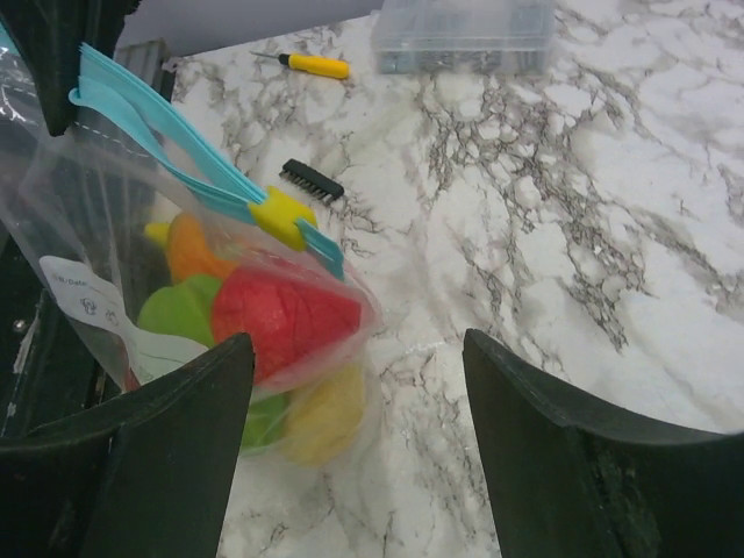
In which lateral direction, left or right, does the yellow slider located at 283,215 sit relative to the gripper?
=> left
